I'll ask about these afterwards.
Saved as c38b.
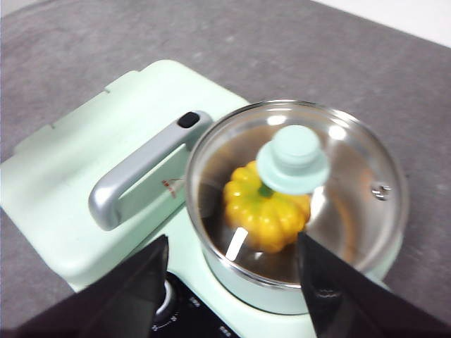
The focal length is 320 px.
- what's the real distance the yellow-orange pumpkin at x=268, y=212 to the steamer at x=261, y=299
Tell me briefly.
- Just about 2.7 in.
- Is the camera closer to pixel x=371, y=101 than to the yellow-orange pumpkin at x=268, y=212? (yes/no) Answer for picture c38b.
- no
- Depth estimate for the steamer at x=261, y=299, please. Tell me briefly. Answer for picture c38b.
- Approximately 9.6 in.
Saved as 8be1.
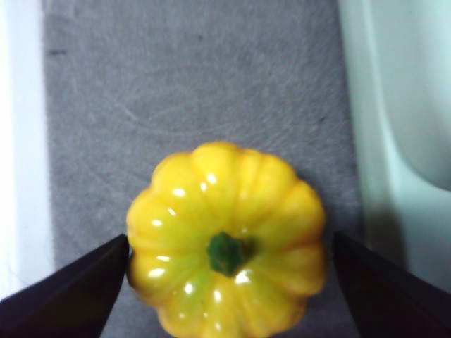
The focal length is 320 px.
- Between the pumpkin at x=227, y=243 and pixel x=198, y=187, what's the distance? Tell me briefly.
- Roughly 0.8 in.
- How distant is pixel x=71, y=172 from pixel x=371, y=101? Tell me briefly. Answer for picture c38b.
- They're about 16.3 in apart.
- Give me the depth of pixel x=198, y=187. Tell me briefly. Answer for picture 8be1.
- Looks like 3.9 in.
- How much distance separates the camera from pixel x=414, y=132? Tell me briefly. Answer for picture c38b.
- Looks like 17.3 in.
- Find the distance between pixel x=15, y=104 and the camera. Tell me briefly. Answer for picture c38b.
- The camera is 20.0 in from pixel x=15, y=104.
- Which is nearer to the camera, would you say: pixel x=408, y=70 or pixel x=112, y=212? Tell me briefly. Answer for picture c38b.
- Pixel x=112, y=212 is closest.
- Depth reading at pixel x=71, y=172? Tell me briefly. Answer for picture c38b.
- The camera is 12.4 in from pixel x=71, y=172.
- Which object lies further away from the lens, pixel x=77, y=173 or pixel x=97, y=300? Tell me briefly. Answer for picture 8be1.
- My answer is pixel x=77, y=173.
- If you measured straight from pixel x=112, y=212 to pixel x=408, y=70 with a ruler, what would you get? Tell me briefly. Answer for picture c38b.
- I get 19.4 in.
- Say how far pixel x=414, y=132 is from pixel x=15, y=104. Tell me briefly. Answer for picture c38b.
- Roughly 23.7 in in a straight line.
